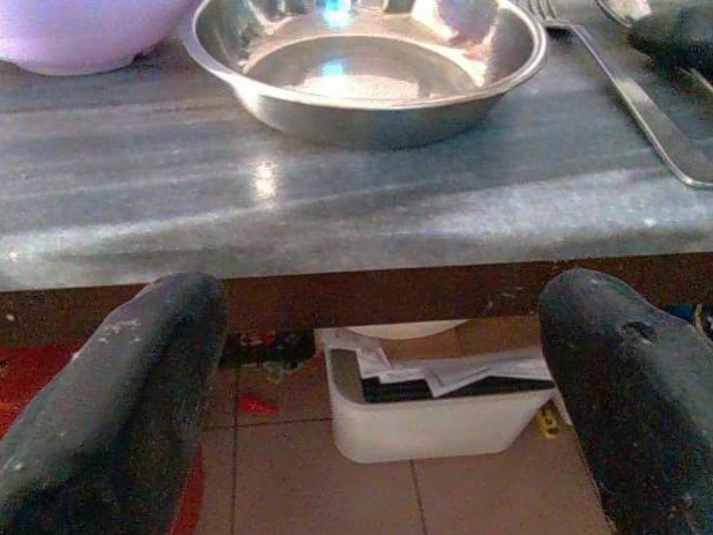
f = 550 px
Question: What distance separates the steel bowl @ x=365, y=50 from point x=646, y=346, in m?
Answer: That's roughly 0.217 m.

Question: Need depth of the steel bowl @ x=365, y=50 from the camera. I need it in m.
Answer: That's 0.256 m.

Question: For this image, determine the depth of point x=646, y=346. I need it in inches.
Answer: 2.9 in, roughly.

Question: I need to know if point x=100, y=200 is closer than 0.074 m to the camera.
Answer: no

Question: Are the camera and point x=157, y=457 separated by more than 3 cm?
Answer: yes

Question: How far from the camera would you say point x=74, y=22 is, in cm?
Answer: Depth: 19.7 cm.

